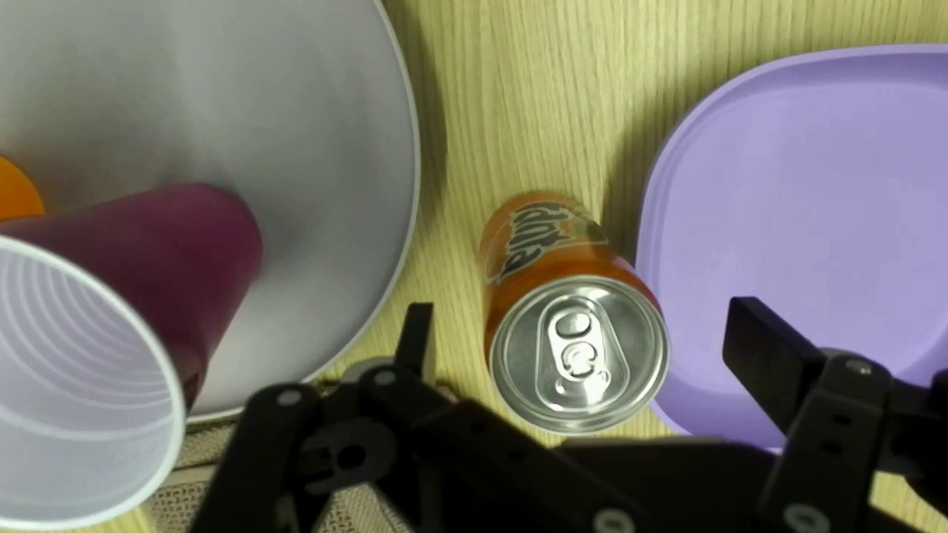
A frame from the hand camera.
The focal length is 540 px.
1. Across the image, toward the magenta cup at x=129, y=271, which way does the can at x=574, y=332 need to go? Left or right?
left
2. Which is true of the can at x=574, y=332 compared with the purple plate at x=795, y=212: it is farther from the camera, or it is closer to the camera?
closer
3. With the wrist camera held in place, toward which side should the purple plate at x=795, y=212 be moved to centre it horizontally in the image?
left
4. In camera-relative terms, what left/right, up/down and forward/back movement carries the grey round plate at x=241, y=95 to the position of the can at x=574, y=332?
12.7 cm to the right; 9.1 cm down; 7.0 cm back
